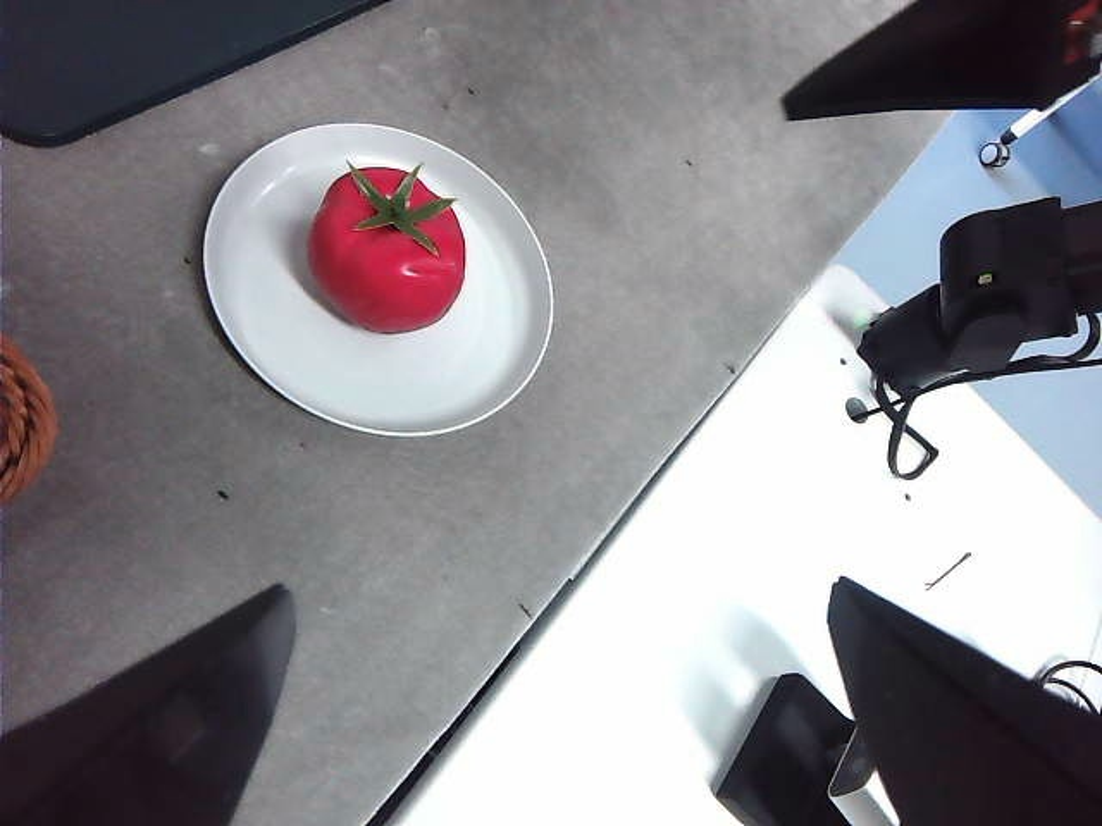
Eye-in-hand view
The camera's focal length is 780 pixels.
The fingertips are 0.277 m off the table.
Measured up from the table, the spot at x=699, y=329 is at 0.000 m.
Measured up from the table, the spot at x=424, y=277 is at 0.055 m.
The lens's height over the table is 0.391 m.
